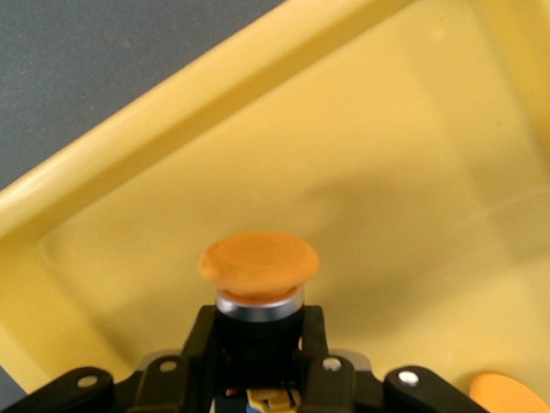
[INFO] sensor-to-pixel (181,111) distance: 6 in
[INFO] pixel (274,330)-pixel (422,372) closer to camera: pixel (422,372)
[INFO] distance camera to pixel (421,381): 4 in
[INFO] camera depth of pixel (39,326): 8 in
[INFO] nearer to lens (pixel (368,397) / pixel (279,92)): pixel (368,397)
